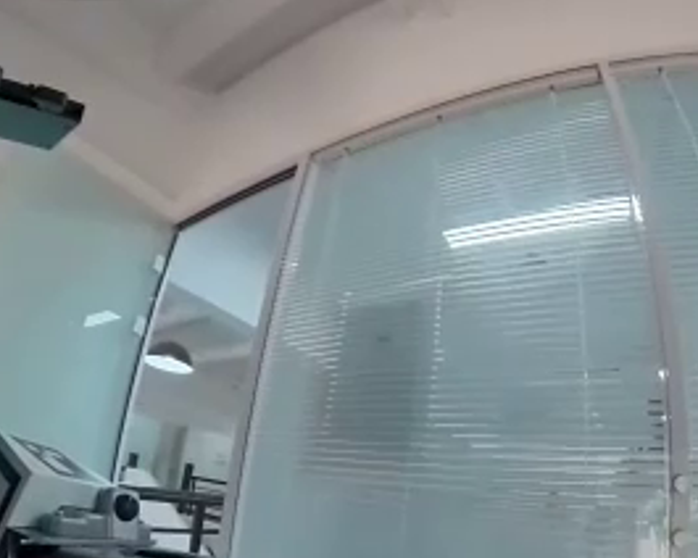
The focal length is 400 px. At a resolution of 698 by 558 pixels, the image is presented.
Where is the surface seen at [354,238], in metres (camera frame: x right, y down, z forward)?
(0.015, -0.123, 1.231)

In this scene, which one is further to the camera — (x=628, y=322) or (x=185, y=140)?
(x=185, y=140)

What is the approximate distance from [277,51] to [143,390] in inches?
82.25

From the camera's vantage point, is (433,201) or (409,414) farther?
(433,201)

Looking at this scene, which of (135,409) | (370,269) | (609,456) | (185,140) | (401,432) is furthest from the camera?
(185,140)

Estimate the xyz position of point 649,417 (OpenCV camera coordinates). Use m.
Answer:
(0.527, 0.212, 0.550)

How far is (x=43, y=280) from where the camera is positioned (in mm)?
1500

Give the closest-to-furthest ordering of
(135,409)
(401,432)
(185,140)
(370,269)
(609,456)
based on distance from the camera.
(609,456) < (401,432) < (370,269) < (135,409) < (185,140)

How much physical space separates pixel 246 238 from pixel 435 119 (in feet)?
2.962

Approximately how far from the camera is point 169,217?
206.8cm

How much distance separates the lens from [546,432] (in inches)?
25.56

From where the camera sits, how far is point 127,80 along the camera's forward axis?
7.323 feet

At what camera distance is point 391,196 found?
123.7cm

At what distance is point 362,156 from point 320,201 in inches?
8.34

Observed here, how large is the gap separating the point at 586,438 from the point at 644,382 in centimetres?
15.0

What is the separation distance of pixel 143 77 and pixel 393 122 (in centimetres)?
177.6

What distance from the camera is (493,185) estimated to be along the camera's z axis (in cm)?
104.2

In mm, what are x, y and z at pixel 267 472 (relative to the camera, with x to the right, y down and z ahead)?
(-229, 497, 958)

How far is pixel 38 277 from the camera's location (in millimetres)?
1484

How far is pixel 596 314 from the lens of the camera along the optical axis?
2.337 feet

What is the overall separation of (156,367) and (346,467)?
1.306m

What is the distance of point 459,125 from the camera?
1243 mm

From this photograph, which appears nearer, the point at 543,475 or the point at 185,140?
the point at 543,475
